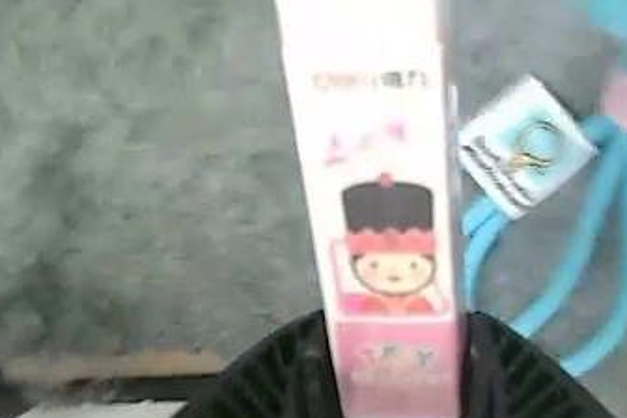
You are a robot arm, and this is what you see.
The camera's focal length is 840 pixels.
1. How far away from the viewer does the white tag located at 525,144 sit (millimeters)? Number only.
221
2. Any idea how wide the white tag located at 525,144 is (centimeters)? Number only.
3.0
